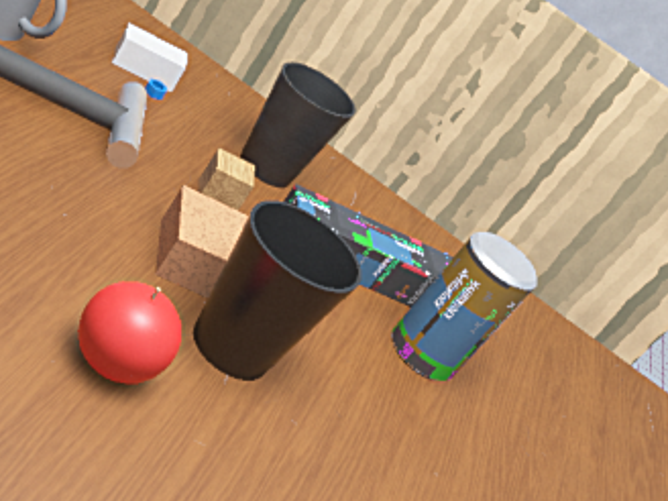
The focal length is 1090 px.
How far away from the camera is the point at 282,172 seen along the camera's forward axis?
40.68 inches

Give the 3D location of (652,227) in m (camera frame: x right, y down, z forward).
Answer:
(0.389, -0.028, 1.381)

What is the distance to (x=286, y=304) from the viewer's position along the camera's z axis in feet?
2.417

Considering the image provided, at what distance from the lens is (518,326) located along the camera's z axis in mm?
1117

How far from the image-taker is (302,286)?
72.6 centimetres

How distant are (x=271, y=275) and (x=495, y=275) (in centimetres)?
22.8

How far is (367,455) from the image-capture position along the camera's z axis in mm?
809

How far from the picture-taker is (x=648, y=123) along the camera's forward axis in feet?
4.381

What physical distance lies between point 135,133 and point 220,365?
0.808ft

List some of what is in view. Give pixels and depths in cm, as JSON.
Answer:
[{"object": "hammer", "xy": [47, 84], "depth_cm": 91.0}, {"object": "cup", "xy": [269, 294], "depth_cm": 73.5}, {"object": "can", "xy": [463, 306], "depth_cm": 89.8}]

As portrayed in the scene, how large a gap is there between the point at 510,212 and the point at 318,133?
48.1 centimetres

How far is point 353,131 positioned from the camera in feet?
4.700

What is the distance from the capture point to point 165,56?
3.466 ft

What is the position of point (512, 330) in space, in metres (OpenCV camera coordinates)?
(0.176, 0.080, 1.102)
